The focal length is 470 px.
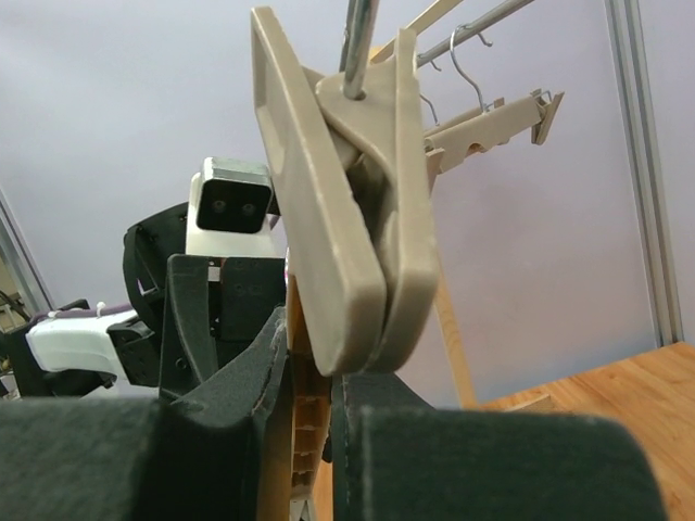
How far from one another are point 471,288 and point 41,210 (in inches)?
28.70

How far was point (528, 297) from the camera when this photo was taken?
82.3 cm

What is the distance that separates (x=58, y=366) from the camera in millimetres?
505

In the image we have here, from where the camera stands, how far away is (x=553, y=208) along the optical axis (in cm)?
78.8

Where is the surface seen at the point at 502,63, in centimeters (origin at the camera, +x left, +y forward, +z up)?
(-24.1, 72.9, 30.8)

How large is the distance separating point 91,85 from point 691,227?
0.953 m

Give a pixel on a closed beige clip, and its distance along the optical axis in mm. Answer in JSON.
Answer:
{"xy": [358, 218], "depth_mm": 67}

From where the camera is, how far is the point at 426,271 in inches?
2.44

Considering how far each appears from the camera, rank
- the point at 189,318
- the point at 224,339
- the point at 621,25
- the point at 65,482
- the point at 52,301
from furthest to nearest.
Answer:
1. the point at 52,301
2. the point at 621,25
3. the point at 224,339
4. the point at 189,318
5. the point at 65,482

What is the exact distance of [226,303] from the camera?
0.270 meters

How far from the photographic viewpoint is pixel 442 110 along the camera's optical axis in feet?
2.446

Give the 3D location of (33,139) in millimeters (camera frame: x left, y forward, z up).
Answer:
(496, 717, 191)

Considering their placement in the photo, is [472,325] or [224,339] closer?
[224,339]

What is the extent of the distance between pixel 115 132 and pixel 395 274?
2.562 ft

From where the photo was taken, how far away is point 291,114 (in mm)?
79

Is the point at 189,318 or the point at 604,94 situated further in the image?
the point at 604,94

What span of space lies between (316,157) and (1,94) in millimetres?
856

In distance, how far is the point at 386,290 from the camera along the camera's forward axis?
6.3 centimetres
